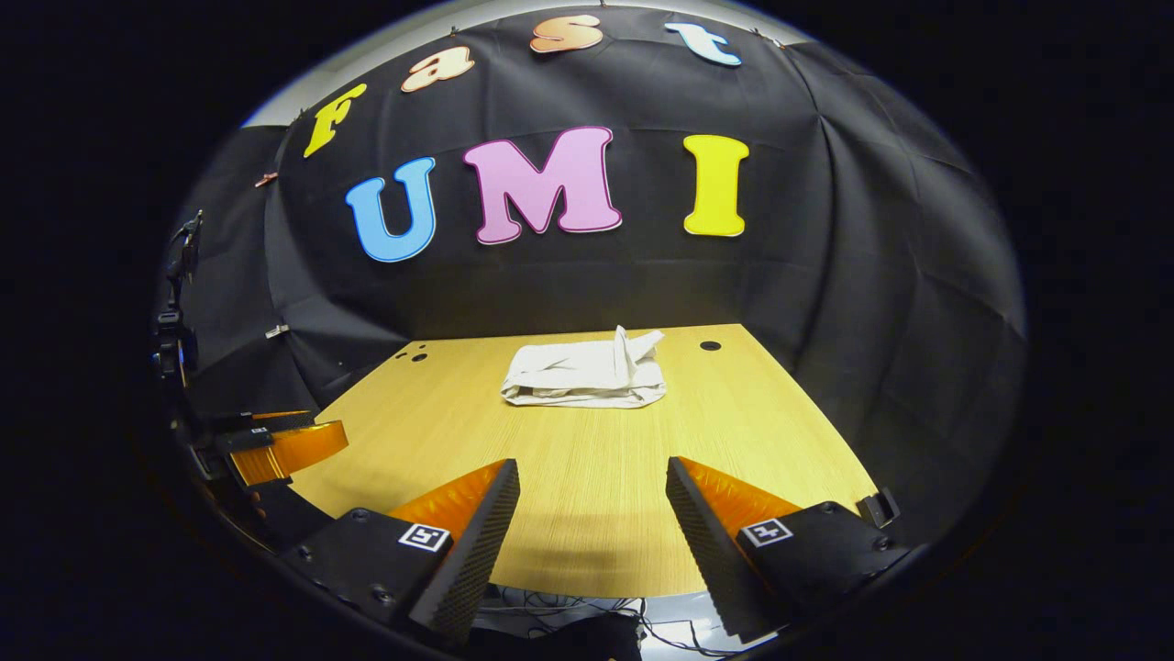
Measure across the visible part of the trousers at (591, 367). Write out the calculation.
Physical size ≈ 31.6 cm
Opposite edges: (509, 367), (659, 367)
Apparent size = 659 - 509 = 150 px
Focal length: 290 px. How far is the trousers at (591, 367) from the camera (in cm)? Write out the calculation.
Depth = focal length · physical size / apparent size = 290 · 31.6 / 150 = 61.1 cm
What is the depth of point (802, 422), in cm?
41.1
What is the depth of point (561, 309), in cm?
81.9
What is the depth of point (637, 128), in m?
0.51
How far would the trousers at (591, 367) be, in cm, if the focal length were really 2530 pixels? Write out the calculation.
Depth = focal length · physical size / apparent size = 2530 · 31.6 / 150 = 533.0 cm
